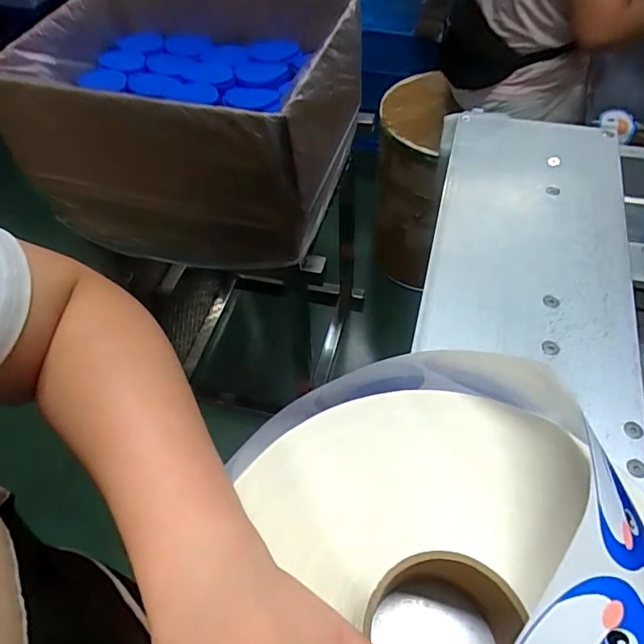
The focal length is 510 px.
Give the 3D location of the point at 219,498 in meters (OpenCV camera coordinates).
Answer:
(-0.050, 0.085, 0.248)

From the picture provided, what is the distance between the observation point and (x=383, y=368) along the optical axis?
353 mm

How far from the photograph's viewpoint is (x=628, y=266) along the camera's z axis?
1.560 feet

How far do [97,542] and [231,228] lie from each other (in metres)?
0.478

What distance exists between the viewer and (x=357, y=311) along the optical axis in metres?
1.656

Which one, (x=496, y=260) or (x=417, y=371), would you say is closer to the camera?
(x=417, y=371)

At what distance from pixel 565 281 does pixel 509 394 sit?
19.4 centimetres

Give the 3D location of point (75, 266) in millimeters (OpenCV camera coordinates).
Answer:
(-151, -34, 313)

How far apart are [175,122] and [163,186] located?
11.8cm

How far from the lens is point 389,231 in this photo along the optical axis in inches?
59.53

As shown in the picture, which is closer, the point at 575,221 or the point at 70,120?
the point at 575,221

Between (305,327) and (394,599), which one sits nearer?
(394,599)

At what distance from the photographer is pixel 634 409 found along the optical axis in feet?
1.261

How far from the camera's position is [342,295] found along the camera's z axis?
1.635 metres

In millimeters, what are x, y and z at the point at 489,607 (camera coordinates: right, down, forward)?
(96, 165, 297)

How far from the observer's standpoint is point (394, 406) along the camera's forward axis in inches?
12.78

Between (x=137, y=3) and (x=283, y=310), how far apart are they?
97.0cm

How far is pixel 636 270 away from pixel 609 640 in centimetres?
36.2

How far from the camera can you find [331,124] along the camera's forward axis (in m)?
0.802

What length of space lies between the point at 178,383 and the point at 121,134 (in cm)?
55.7

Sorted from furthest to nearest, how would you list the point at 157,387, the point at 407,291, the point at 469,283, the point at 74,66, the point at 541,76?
the point at 407,291 > the point at 541,76 > the point at 74,66 > the point at 469,283 > the point at 157,387

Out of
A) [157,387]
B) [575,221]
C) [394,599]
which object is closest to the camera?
[157,387]

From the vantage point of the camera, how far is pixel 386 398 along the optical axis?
328 millimetres
